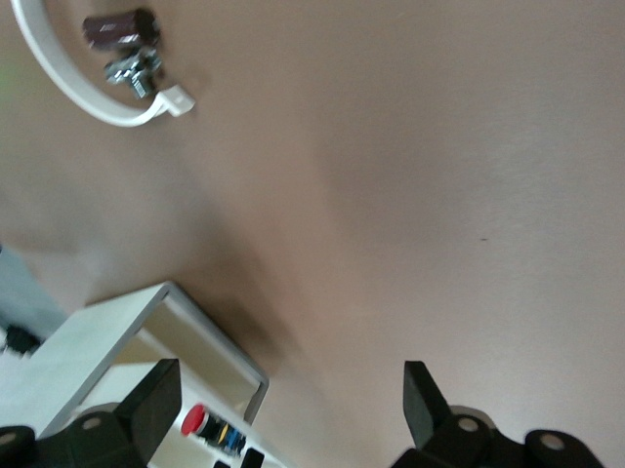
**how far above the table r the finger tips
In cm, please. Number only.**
22.6

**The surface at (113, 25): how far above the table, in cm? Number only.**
2.5

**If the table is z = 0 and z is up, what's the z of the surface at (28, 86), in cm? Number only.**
0.0

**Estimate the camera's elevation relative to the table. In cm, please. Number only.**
29.7

